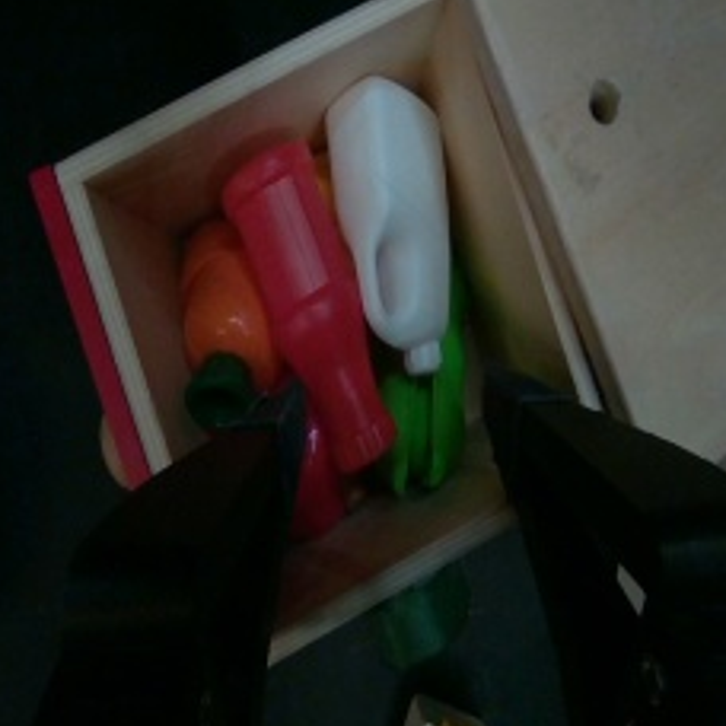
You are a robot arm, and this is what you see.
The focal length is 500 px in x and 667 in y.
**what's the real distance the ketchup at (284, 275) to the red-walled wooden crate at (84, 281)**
approximately 51 mm

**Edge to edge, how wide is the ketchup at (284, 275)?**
approximately 27 mm

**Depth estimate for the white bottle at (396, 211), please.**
approximately 150 mm

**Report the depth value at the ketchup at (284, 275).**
approximately 144 mm

